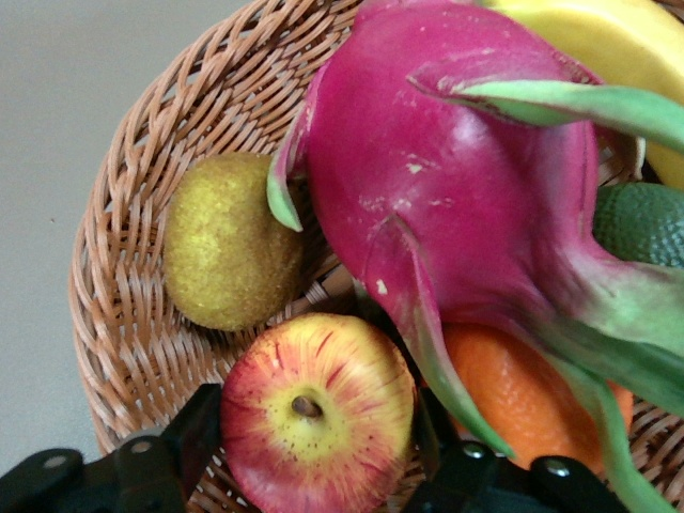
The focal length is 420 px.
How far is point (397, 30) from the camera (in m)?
0.125
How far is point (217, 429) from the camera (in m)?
0.147
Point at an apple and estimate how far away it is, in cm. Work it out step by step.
Location: (315, 410)
Edge pixels: (220, 413), (413, 413)
Size in pixels = 413 - 220 = 193 px
Actual size ≈ 6.5 cm
Distance = focal length * actual size / size in pixels = 420 * 6.5 / 193 = 14.1 cm
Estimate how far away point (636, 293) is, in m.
0.102
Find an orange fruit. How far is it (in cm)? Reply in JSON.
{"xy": [524, 390], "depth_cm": 13.2}
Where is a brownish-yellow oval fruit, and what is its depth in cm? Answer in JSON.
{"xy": [230, 241], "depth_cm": 14.1}
